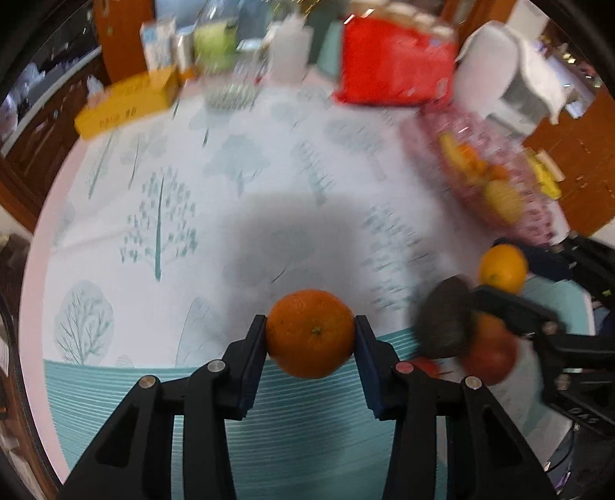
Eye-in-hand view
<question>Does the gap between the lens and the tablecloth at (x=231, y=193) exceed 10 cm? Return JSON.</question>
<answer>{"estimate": true}</answer>
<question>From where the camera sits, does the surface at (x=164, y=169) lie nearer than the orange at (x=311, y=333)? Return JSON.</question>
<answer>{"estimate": false}</answer>
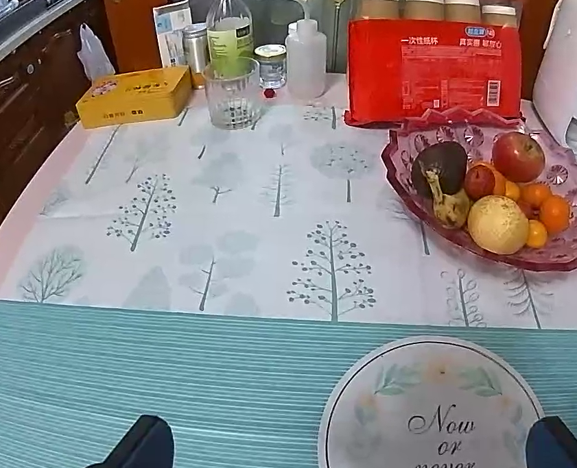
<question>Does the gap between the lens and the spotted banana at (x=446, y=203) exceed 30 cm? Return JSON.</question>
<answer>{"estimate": true}</answer>
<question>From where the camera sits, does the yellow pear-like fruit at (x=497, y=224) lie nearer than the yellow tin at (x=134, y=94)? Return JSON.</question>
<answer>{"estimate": true}</answer>
